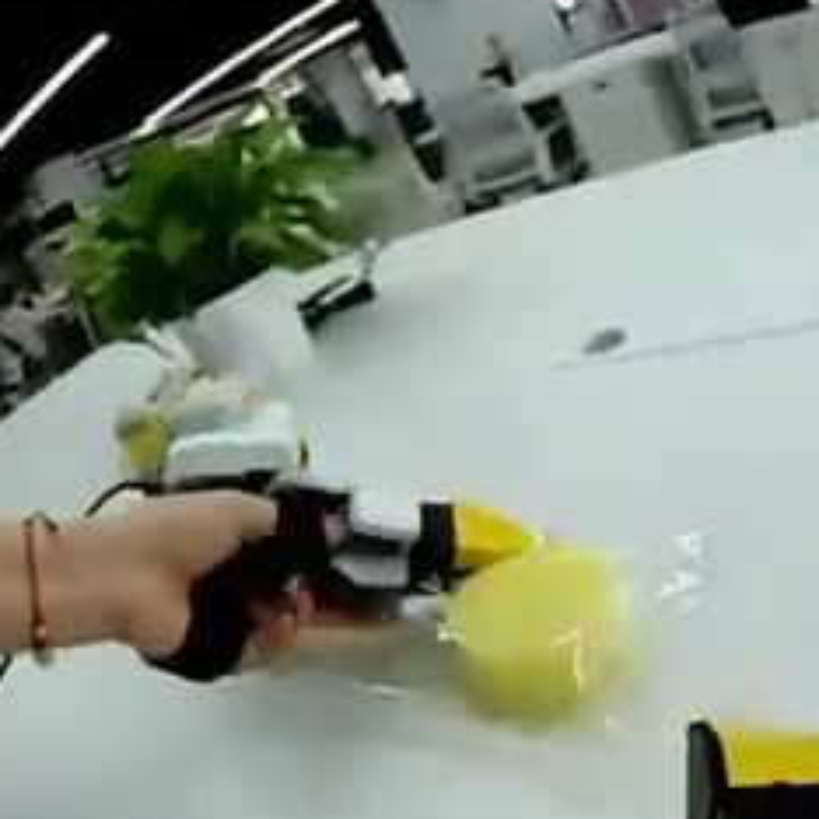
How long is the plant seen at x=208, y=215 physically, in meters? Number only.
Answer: 0.366
